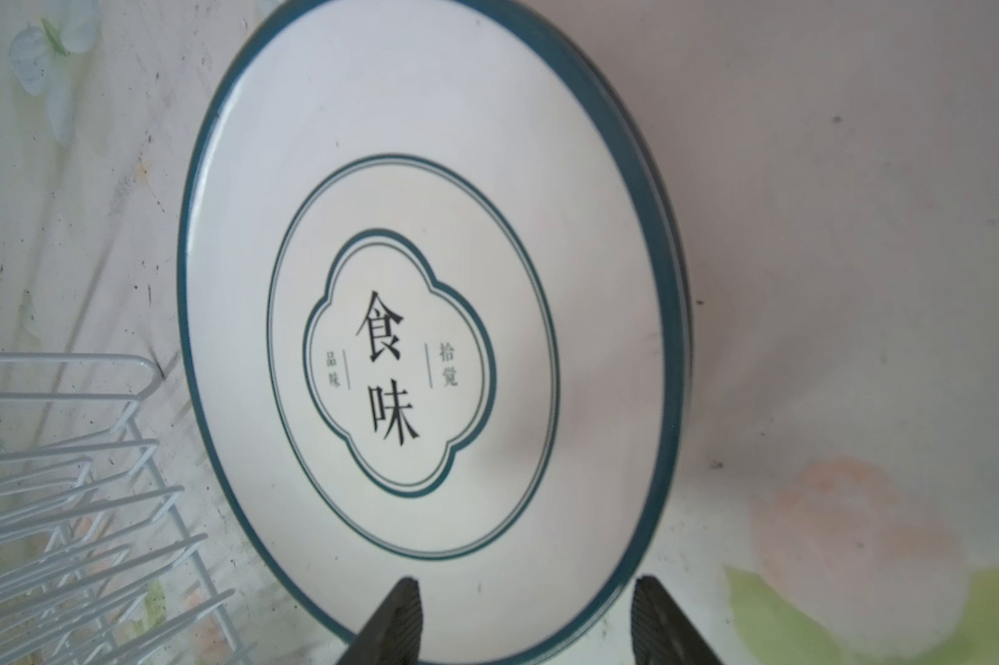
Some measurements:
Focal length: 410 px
Question: Straight-line distance, gripper fingertips to the plate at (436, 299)?
Answer: ~0.076 meters

